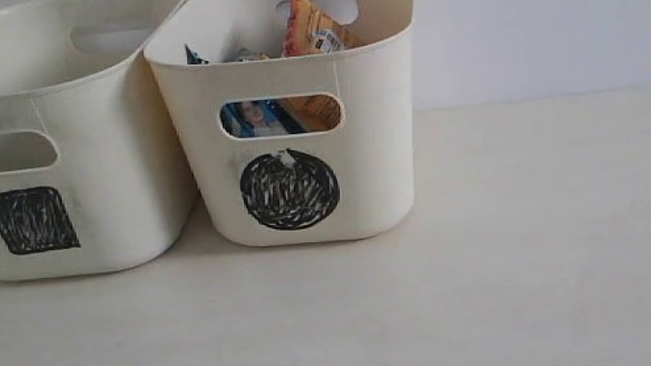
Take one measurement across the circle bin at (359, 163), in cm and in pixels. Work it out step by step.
Physical size ≈ 15.9 cm
Opposite edges: (171, 113), (412, 111)
Apparent size = √((412 - 171)² + (113 - 111)²) = 241 px
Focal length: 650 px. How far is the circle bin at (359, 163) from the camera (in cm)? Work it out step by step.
Depth = focal length · physical size / apparent size = 650 · 15.9 / 241 = 42.9 cm
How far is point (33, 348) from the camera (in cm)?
42.2
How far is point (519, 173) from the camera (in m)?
0.542
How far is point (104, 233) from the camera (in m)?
0.455
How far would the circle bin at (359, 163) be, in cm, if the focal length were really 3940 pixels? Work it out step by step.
Depth = focal length · physical size / apparent size = 3940 · 15.9 / 241 = 259.9 cm
